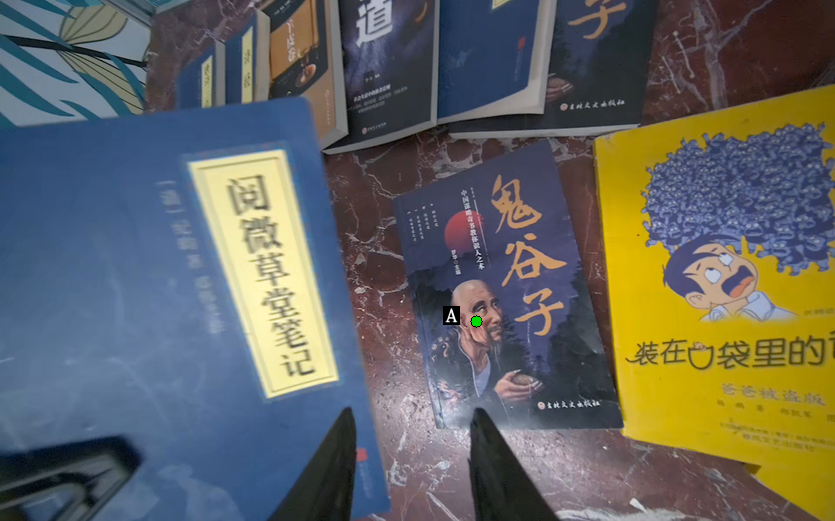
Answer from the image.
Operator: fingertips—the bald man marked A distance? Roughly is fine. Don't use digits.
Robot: seven inches
